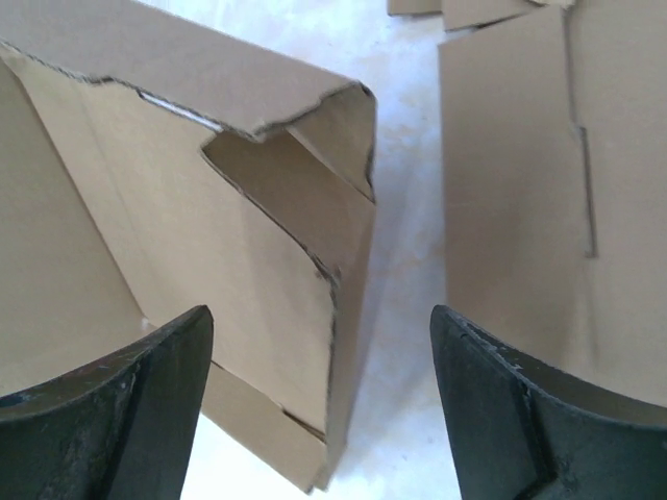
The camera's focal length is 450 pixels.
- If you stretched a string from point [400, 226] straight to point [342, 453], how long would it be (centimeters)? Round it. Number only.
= 14
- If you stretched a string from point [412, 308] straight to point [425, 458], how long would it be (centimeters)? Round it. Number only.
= 8
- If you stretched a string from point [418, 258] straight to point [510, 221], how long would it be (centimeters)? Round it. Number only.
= 6
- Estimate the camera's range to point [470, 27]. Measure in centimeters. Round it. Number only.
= 23
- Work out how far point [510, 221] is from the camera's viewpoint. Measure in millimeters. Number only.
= 206
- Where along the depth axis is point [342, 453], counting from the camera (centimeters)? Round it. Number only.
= 26
